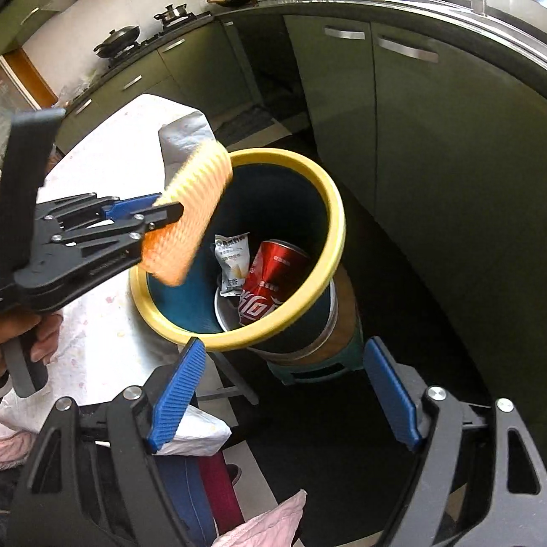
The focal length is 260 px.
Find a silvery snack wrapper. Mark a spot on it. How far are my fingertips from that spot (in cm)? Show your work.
Where the fingertips would meet: at (286, 347), depth ≈ 12.9 cm
Silvery snack wrapper: at (232, 251), depth ≈ 34.5 cm
Ahead = object depth - fingertip depth = 34.5 - 12.9 = 21.6 cm
Right of the fingertips ≈ -7.2 cm
Down from the fingertips ≈ -6.9 cm
Distance = √(ahead² + right² + down²) = √(21.6² + (-7.2)² + (-6.9)²) = 23.8 cm
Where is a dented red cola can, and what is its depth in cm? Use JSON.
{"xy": [278, 270], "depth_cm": 29.9}
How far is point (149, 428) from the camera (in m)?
0.06
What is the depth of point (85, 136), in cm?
109.0
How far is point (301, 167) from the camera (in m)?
0.26
